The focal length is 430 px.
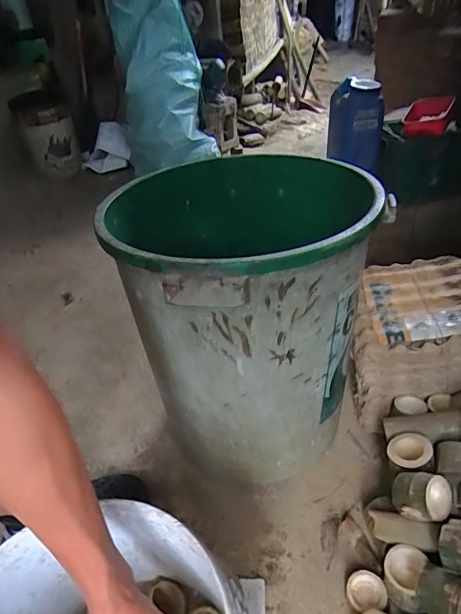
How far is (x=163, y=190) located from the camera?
90.7 centimetres

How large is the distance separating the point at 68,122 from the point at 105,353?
1812 millimetres

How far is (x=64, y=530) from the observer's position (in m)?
0.365

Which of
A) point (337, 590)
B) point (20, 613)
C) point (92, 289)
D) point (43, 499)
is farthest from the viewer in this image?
point (92, 289)

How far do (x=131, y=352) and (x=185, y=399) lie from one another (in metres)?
0.509

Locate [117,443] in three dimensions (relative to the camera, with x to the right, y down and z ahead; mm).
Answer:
(-255, 307, 973)

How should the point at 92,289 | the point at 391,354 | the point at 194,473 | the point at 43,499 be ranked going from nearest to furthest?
the point at 43,499
the point at 391,354
the point at 194,473
the point at 92,289

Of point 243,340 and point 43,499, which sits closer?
point 43,499

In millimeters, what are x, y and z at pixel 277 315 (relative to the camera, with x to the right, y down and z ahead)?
(63, 12, 586)

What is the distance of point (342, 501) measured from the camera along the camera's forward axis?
0.803 metres

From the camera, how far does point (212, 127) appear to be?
2.478m

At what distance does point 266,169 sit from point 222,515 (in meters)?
0.688

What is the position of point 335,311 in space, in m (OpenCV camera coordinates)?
(0.156, 0.007, 0.643)

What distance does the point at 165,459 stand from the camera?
3.040 ft

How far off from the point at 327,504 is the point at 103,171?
226.4 centimetres

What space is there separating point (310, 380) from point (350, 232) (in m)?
0.260

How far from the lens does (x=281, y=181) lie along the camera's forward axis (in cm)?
89.4

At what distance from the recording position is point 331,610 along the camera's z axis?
0.662 metres

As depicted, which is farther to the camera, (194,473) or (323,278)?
(194,473)

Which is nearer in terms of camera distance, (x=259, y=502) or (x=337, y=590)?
(x=337, y=590)

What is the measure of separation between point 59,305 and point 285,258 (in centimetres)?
111.6

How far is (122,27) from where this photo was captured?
2.288 metres

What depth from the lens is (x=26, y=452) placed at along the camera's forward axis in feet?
1.111
